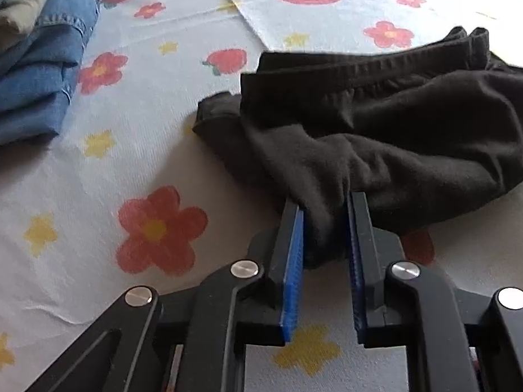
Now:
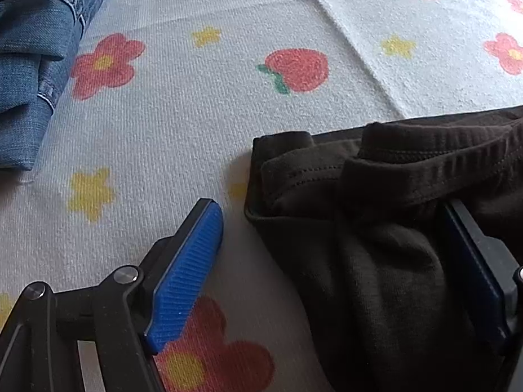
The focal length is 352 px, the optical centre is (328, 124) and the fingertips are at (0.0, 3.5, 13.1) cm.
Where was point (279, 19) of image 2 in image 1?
[216, 31]
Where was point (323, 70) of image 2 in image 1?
[243, 59]
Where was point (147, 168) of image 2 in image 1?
[134, 125]
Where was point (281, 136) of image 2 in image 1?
[213, 96]
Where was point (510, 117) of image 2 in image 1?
[360, 58]
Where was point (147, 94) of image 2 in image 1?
[131, 86]
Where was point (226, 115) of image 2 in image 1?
[182, 91]
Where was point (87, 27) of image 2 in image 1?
[85, 48]
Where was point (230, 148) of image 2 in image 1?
[185, 108]
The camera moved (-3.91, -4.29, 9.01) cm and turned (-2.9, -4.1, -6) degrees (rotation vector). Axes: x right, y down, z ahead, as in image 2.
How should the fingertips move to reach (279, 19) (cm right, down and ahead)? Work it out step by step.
Match in image 1: (216, 31)
Lens distortion: too large to triangulate
Depth ≈ 21.2 cm
Right of the camera ≈ -3.1 cm
Down from the camera ≈ -6.6 cm
Offset = (right, down, depth) − fingertips = (-3.1, -6.6, 21.2) − (0.0, 3.5, 13.1) = (-3.1, -10.1, 8.1) cm
Would the fingertips close on that exact spot? no
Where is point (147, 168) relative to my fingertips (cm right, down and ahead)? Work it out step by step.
Match in image 1: (134, 125)
Lens distortion: too large to triangulate
Depth ≈ 13.7 cm
Right of the camera ≈ -7.8 cm
Down from the camera ≈ 1.9 cm
Offset = (right, down, depth) − fingertips = (-7.8, 1.9, 13.7) − (0.0, 3.5, 13.1) = (-7.8, -1.6, 0.6) cm
Would the fingertips close on that exact spot? no
